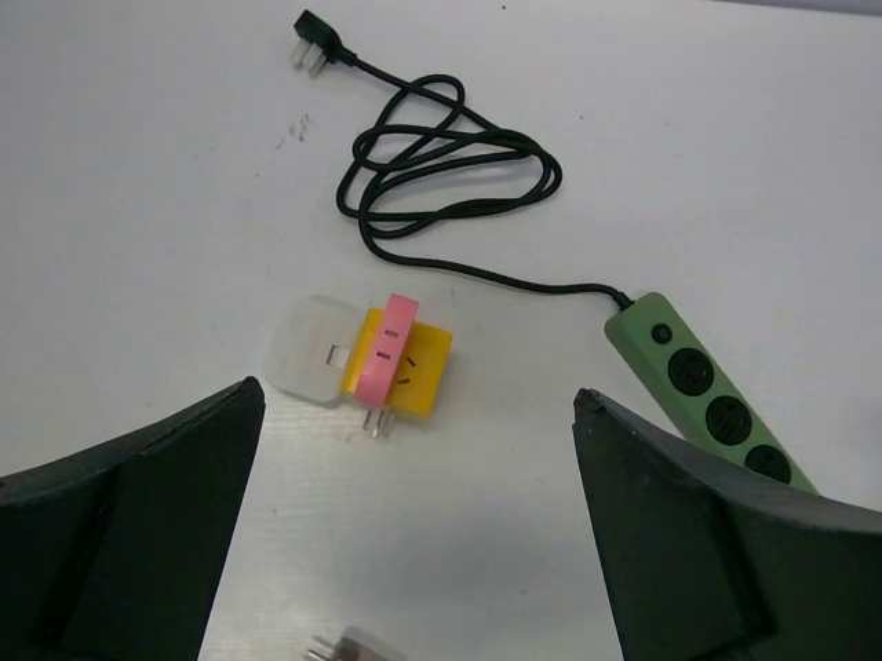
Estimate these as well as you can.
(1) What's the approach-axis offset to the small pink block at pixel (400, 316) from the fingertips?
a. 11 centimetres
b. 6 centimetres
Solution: a
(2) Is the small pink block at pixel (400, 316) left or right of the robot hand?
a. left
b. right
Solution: a
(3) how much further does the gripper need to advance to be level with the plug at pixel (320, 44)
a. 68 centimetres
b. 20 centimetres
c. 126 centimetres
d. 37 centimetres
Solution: d
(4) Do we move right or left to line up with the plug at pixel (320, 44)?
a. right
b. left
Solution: b
